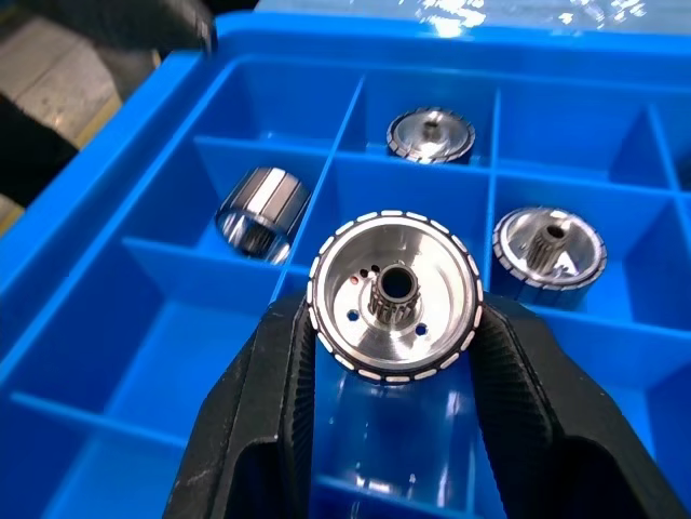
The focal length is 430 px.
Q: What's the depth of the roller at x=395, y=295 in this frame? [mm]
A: 95
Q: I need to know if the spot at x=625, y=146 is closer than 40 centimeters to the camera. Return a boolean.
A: true
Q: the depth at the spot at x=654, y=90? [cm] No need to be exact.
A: 15
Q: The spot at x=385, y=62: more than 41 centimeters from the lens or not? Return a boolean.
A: false
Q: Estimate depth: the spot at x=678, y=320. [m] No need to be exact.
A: 0.12
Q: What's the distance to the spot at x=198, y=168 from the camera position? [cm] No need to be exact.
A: 16
